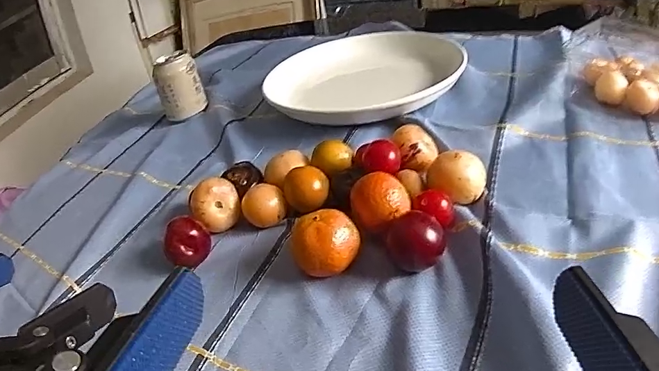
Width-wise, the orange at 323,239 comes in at 0.048 meters.
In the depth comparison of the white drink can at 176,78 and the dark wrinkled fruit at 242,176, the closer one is the dark wrinkled fruit.
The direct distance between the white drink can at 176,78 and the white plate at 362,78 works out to 0.258 meters.
